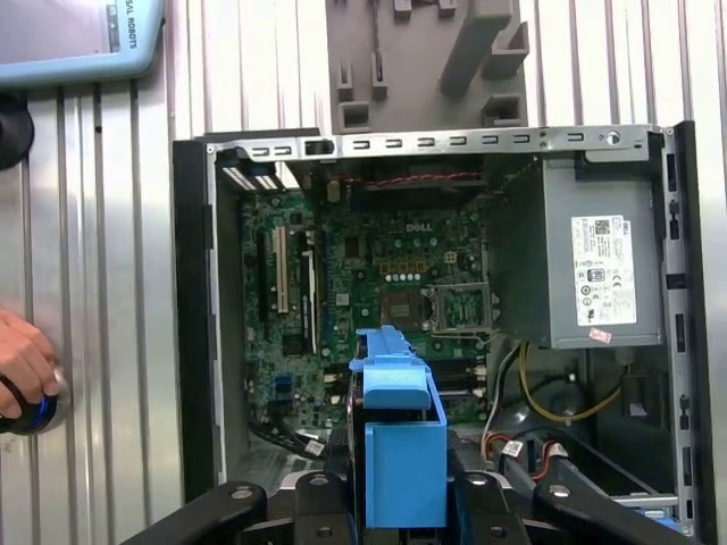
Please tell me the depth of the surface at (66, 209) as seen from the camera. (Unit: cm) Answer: about 48.0 cm
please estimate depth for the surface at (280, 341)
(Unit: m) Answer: about 0.457 m
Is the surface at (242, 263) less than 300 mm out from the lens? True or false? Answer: false
